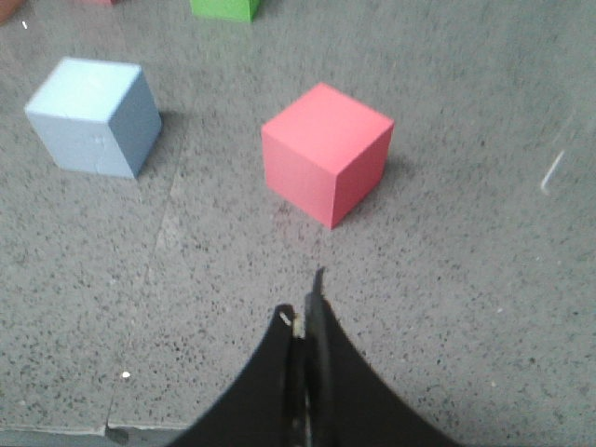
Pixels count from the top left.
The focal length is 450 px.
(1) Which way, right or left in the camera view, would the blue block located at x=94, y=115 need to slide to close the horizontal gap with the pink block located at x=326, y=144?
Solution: Right
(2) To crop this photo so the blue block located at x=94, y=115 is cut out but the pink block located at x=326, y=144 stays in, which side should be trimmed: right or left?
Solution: Left
